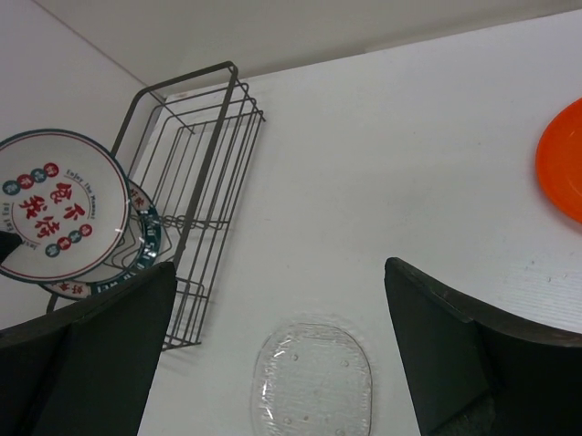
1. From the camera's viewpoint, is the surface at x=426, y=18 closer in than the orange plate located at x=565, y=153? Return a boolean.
False
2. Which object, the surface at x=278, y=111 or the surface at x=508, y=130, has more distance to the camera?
The surface at x=278, y=111.
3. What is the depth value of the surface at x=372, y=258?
0.402 metres.
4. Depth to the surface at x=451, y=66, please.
0.439 metres.
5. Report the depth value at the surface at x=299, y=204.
0.486 metres.
